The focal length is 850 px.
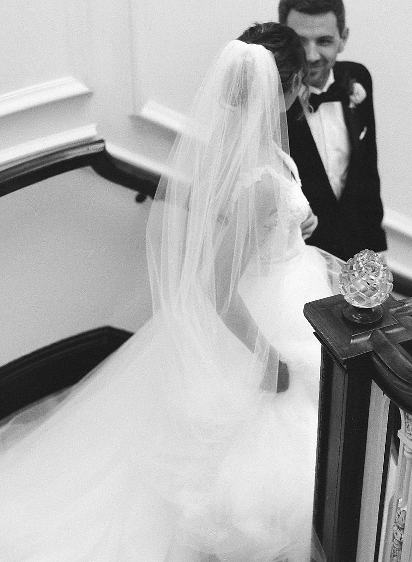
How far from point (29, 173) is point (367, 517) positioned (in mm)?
1548

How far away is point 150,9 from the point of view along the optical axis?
2960 mm

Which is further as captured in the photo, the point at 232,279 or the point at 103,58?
the point at 103,58

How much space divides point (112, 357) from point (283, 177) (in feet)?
2.97

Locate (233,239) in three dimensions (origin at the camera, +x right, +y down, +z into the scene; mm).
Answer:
(76, -117, 2367)

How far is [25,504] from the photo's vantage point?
99.1 inches

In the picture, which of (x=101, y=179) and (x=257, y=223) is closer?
(x=257, y=223)

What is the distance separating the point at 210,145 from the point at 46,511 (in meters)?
1.16

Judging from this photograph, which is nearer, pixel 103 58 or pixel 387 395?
pixel 387 395

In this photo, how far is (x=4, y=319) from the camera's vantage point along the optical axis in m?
3.19

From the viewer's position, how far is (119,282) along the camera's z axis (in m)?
3.45

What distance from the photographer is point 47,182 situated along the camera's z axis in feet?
10.1

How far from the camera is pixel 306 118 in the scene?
9.41ft

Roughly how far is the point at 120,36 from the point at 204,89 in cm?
72

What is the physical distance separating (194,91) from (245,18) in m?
0.32

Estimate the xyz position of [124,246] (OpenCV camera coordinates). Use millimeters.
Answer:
(-323, -139, 3371)

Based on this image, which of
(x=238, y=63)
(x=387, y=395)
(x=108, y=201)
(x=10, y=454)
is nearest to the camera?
(x=387, y=395)

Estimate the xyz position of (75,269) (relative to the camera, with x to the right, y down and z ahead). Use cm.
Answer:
(-51, -4, 331)

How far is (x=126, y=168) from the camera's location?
123 inches

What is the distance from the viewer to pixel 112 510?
8.03 feet

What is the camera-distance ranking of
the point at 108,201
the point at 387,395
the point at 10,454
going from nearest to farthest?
the point at 387,395
the point at 10,454
the point at 108,201

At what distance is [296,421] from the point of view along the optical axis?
8.00ft

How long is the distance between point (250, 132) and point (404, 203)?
51.3 inches
